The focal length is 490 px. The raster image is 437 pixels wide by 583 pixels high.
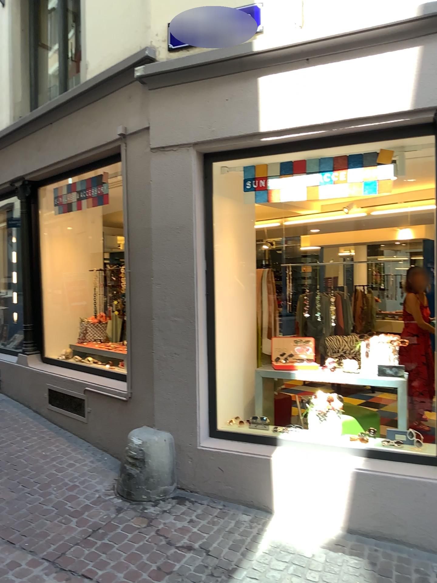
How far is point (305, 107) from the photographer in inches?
129

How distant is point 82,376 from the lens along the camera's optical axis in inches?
188

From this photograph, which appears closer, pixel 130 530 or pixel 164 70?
pixel 130 530

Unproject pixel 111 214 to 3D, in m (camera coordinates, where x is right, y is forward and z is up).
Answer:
(-1.10, 4.93, 0.77)

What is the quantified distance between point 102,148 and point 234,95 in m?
1.44

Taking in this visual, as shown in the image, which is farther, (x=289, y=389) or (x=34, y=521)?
(x=289, y=389)

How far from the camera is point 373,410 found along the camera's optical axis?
4.01m

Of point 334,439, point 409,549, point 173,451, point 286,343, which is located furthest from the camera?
point 286,343

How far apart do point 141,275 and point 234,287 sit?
0.81 meters

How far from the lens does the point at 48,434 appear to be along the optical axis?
15.4 ft

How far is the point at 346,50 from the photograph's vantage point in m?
3.18

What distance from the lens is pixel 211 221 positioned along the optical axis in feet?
12.4

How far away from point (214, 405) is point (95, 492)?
1.08m

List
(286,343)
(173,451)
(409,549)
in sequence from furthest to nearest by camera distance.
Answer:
(286,343)
(173,451)
(409,549)

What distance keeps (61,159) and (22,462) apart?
9.28 ft

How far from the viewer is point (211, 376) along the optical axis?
3809mm

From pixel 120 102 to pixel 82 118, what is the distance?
2.18ft

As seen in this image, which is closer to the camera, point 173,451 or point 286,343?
point 173,451

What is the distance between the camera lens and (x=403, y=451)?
3266mm

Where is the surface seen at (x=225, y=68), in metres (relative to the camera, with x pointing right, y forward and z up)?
(0.04, 3.48, 1.59)

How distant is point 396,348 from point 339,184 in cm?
138

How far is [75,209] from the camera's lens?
4984 mm

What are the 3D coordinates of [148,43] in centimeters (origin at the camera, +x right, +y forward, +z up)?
(-56, 382, 194)
